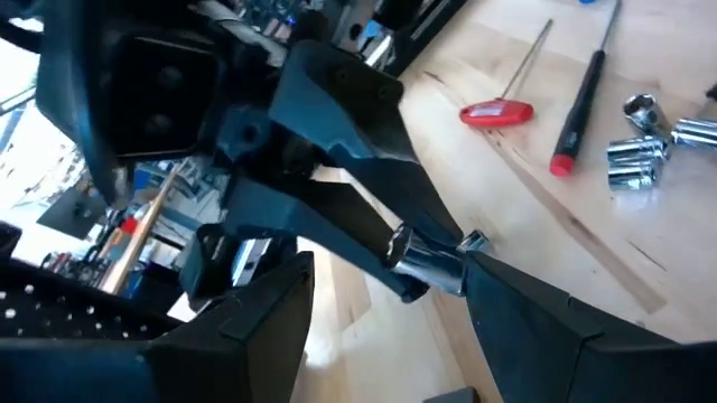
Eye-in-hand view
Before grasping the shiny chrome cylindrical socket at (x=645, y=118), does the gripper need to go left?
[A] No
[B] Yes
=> A
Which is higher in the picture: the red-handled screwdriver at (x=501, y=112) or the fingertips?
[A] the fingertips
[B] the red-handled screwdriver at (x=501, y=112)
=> B
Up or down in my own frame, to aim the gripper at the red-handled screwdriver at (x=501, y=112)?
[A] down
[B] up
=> B
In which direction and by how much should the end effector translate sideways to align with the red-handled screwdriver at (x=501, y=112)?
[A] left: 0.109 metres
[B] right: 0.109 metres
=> B
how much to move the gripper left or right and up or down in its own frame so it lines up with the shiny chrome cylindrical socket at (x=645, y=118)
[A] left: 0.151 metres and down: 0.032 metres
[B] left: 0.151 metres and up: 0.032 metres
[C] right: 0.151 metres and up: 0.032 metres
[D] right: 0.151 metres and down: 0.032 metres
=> C
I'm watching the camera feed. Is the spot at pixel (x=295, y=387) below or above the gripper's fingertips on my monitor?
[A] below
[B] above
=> A
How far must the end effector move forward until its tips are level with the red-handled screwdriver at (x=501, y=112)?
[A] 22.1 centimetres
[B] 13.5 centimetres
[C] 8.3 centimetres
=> A
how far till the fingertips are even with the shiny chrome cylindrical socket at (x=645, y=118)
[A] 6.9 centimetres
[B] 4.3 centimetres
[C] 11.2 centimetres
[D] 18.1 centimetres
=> C
